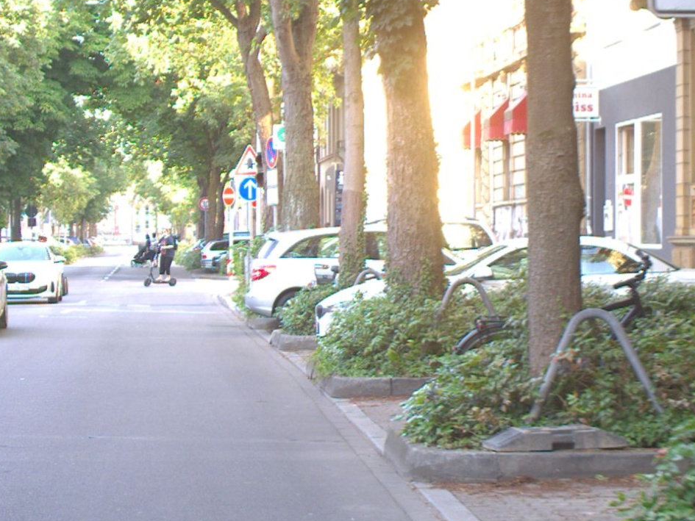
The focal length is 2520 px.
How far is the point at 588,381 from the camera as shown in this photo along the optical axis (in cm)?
1567

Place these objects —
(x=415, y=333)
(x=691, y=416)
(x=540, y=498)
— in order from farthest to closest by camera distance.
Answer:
(x=415, y=333)
(x=691, y=416)
(x=540, y=498)

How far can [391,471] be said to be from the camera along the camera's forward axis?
16000 millimetres

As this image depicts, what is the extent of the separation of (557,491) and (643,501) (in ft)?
2.41

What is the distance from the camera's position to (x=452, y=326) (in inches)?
883

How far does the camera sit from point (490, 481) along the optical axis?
14.8 m

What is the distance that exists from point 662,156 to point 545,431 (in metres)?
27.7

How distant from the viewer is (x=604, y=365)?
51.4ft

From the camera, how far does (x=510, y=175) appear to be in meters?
60.5

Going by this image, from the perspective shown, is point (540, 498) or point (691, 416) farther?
point (691, 416)

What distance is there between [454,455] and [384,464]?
1.43 m

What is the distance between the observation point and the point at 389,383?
71.7ft

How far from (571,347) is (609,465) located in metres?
1.28

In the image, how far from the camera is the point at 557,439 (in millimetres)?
14938

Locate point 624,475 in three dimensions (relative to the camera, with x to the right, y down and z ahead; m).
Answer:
(1.62, 1.25, 14.82)

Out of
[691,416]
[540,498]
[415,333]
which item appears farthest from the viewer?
[415,333]

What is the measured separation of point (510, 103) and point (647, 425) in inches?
1781

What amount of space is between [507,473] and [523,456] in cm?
15

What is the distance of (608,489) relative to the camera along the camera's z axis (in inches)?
578

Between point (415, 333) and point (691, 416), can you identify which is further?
point (415, 333)

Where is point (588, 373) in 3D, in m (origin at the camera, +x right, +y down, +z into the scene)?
(1.49, 0.69, 15.64)

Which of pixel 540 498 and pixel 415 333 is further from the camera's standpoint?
pixel 415 333

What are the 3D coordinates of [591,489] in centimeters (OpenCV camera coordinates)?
(142, 132, 1472)
